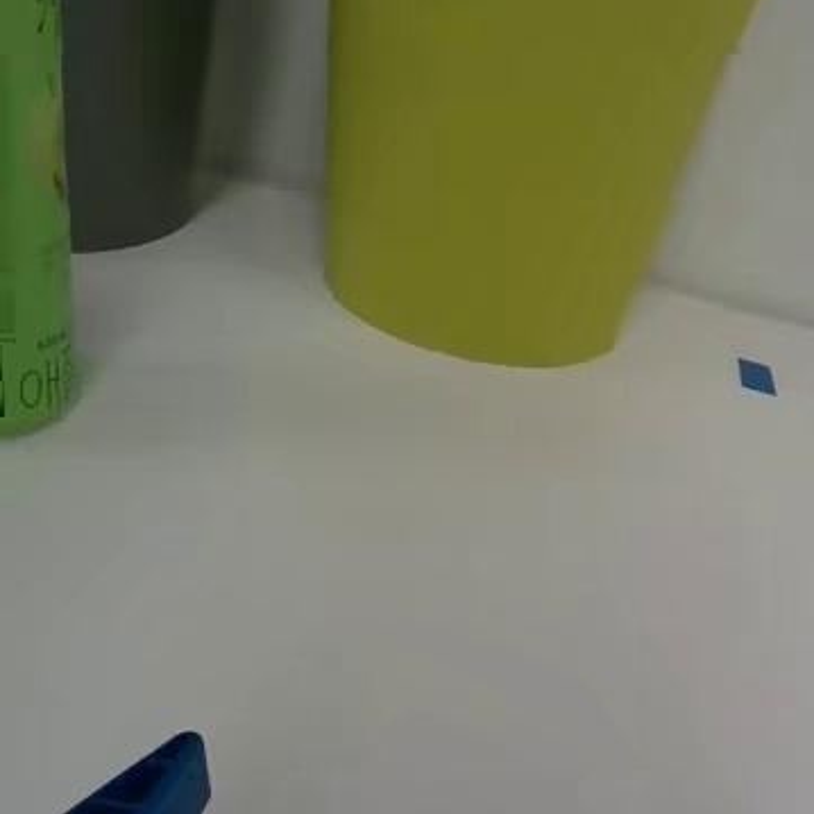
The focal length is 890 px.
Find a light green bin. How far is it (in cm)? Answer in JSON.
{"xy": [545, 48], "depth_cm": 33.0}
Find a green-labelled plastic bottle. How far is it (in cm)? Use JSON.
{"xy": [32, 130], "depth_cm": 24.1}
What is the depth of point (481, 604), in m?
0.28
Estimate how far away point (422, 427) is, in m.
0.35
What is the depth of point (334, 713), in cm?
22.9
